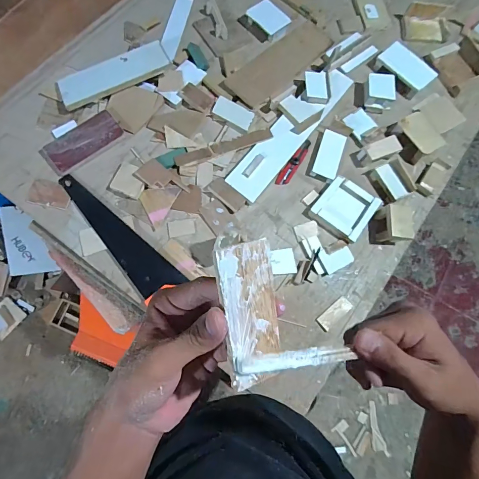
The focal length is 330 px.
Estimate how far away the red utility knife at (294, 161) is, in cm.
91.0
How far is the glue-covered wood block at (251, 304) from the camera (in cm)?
21.2
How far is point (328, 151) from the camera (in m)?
0.895
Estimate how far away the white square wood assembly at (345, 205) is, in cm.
85.9
